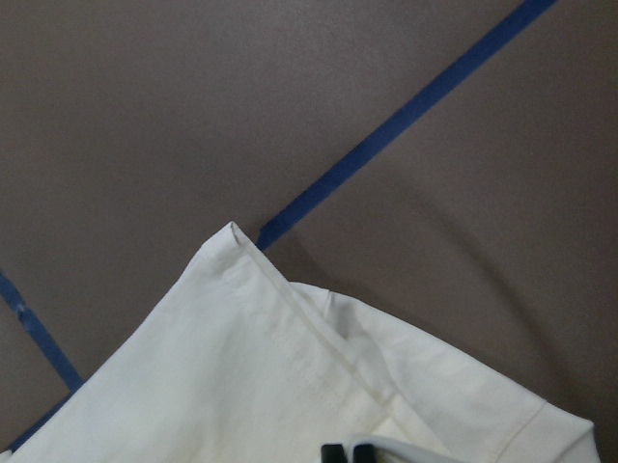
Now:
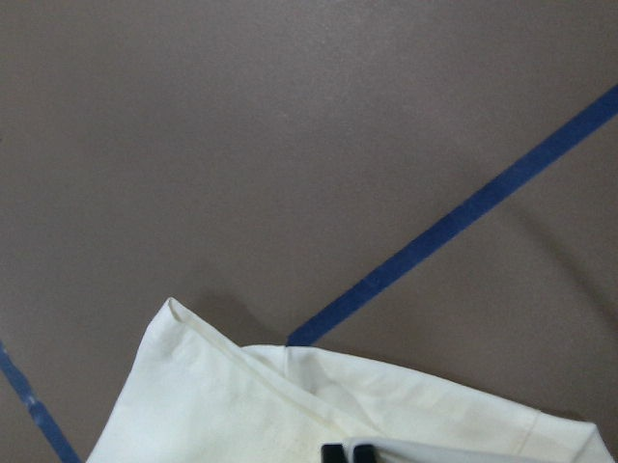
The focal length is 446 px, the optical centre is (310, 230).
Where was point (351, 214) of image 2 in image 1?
[315, 116]
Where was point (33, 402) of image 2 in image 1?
[22, 310]
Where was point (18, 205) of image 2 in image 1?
[6, 127]
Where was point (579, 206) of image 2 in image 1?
[514, 97]
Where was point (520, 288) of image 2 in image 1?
[466, 172]
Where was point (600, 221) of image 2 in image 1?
[532, 108]
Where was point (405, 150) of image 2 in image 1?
[361, 56]
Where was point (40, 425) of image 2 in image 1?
[29, 333]
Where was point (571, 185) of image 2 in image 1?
[506, 78]
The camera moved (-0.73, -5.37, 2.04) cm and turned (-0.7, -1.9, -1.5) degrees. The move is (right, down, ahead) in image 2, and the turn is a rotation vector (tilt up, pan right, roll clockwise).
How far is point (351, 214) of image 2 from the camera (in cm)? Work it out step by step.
Match in image 1: (315, 116)
Lens distortion: small
Corrected for the turn = (315, 116) rotated by (0.7, 1.9, 1.5) degrees = (333, 110)
Shift in y = 110 - 214 = -104 px
Pixels from centre = 110 - 230 = -120 px
Depth = (focal length × move down - pixels from centre × move ahead) / shift = (446 × (-5.37) - (-120) × 2.04) / (-104) = (-2395.02 - (-244.8)) / (-104) = -2150.22 / (-104) = 20.7 cm
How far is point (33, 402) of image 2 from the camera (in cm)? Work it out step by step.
Match in image 1: (22, 310)
Lens distortion: small
Corrected for the turn = (22, 310) rotated by (0.7, 1.9, 1.5) degrees = (41, 296)
Shift in y = 296 - 402 = -106 px
Pixels from centre = 296 - 230 = 66 px
Depth = (focal length × move down - pixels from centre × move ahead) / shift = (446 × (-5.37) - 66 × 2.04) / (-106) = (-2395.02 - 134.64) / (-106) = -2529.66 / (-106) = 23.9 cm
